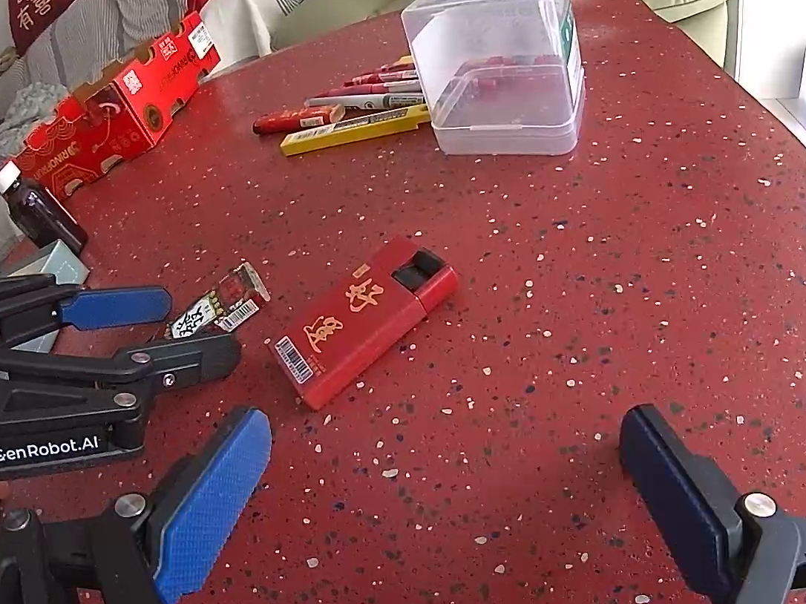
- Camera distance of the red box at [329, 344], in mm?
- 149 mm.
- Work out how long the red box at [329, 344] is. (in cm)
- 6.6 cm.
